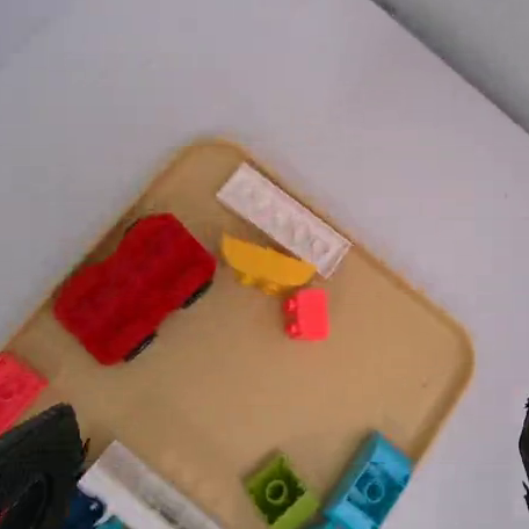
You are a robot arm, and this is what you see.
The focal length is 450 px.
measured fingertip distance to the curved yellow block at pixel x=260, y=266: 20.5 centimetres
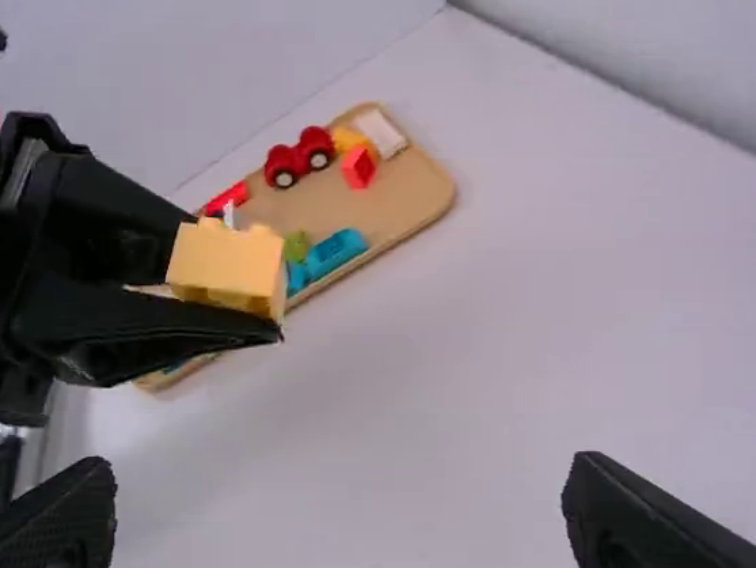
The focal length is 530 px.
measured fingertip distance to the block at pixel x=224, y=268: 9.4 centimetres
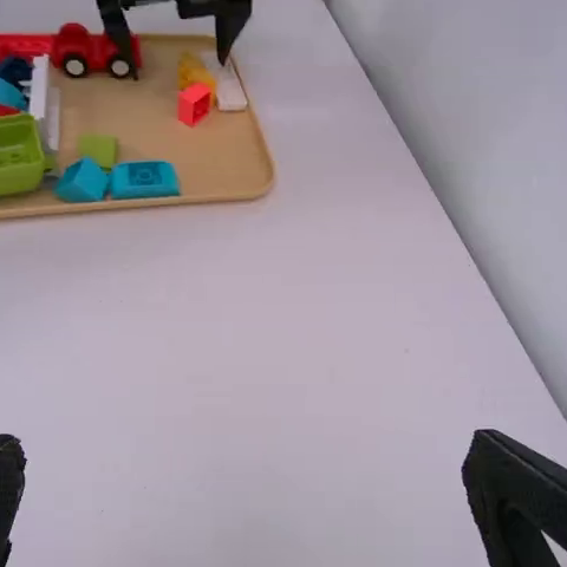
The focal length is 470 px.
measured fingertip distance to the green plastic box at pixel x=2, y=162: 41.0 centimetres
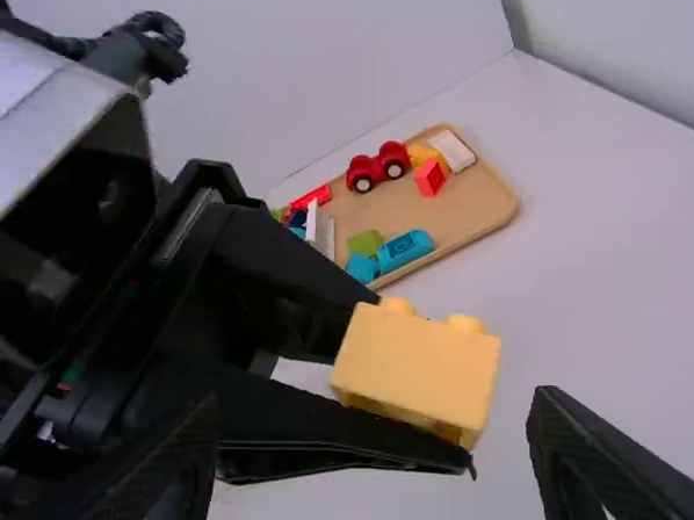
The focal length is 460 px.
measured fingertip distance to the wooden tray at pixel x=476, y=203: 44.1 centimetres
